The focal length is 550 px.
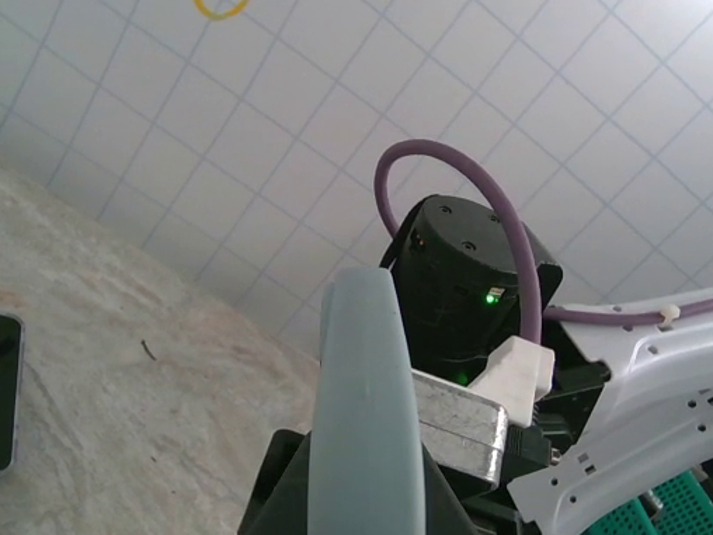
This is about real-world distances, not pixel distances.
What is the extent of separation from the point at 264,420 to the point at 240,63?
0.391 meters

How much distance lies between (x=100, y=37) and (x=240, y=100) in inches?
6.59

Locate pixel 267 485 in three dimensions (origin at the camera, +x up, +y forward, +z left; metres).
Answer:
(-0.081, 0.204, 0.033)

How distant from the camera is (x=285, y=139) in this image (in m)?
0.653

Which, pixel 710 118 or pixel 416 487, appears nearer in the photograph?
pixel 416 487

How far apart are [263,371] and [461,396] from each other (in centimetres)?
49.1

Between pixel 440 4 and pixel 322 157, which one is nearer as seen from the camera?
pixel 440 4

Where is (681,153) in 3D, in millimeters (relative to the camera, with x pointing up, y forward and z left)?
(134, 646, -384)

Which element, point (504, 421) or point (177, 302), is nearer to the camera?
point (504, 421)

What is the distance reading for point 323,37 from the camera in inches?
23.68

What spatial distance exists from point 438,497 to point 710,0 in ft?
2.273

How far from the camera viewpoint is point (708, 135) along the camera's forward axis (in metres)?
0.635

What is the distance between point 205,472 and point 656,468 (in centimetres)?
36.5

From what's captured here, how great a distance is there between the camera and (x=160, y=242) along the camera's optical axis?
2.350ft

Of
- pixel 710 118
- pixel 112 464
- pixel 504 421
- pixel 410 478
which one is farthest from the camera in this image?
pixel 710 118

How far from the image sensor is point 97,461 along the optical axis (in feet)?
1.367

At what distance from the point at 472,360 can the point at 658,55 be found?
0.526m

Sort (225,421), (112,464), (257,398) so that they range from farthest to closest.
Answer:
(257,398)
(225,421)
(112,464)

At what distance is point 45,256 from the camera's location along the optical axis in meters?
0.539

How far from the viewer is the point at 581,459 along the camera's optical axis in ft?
1.449

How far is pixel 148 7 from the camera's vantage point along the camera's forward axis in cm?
59.3

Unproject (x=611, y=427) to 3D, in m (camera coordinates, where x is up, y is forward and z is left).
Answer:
(-0.127, 0.436, -0.203)

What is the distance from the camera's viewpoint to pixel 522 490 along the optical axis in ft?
1.479
